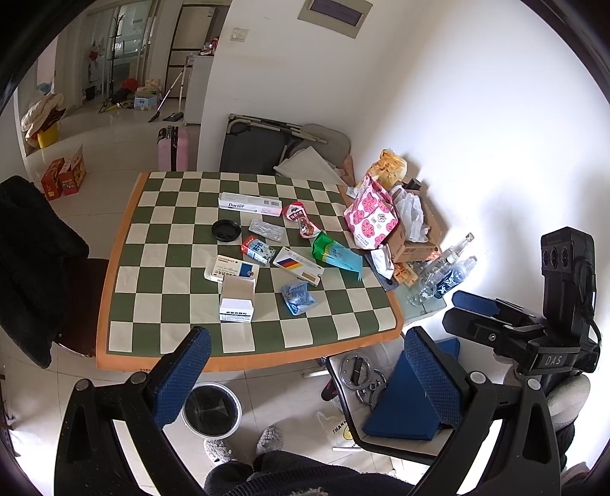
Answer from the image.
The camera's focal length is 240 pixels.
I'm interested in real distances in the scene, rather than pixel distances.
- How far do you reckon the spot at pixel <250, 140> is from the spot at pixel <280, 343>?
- 1270 mm.
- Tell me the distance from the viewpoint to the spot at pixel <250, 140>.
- 1313 mm.
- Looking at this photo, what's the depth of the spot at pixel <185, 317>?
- 497 mm.
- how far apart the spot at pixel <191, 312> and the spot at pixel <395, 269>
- 708 mm.
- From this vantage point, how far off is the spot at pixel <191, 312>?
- 510 mm.
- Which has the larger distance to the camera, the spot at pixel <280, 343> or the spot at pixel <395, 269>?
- The spot at pixel <395, 269>.
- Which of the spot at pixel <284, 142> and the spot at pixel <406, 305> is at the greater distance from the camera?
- The spot at pixel <284, 142>.
